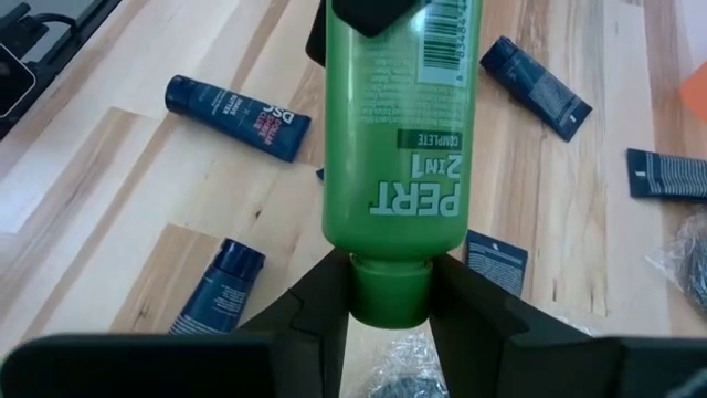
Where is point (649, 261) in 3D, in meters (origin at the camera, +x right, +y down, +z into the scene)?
(0.219, 0.045, 0.264)

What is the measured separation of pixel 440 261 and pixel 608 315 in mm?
224

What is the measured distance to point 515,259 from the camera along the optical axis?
250 millimetres

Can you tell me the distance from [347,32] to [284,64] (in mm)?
258

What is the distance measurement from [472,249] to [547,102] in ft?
0.501

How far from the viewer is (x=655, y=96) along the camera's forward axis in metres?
0.334

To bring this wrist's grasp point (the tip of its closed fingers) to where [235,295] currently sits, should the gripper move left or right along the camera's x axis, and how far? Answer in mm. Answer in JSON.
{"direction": "left", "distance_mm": 80}

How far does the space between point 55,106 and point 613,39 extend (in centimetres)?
51.3

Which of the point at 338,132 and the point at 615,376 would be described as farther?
the point at 338,132

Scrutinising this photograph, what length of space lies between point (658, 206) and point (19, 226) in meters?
0.470

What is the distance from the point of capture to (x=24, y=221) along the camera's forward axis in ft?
0.789

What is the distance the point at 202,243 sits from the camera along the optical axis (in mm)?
244

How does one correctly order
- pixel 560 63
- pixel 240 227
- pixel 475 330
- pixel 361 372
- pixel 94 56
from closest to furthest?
pixel 475 330 → pixel 361 372 → pixel 240 227 → pixel 94 56 → pixel 560 63

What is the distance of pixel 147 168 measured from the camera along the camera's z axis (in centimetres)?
26.4

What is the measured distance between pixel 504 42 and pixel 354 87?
0.284m

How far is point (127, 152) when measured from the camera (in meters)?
0.268

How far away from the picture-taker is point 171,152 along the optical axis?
27.1cm

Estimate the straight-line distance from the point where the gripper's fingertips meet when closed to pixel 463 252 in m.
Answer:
0.160

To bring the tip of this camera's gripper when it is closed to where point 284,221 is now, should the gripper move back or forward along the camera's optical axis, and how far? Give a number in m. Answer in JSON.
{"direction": "forward", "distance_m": 0.146}

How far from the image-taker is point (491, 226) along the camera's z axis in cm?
26.6

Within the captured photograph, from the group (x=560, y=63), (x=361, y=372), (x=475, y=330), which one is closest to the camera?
(x=475, y=330)

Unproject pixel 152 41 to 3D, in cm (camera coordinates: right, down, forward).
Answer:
(-17.7, -14.1, 31.4)

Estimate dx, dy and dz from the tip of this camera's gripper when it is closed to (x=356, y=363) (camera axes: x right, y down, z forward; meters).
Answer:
(-0.009, 0.081, 0.111)

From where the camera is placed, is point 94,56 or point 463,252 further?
point 94,56

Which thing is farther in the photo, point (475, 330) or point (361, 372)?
point (361, 372)

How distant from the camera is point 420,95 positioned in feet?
0.255

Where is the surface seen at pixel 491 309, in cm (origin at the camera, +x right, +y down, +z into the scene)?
(2.6, 2.0, 6.7)
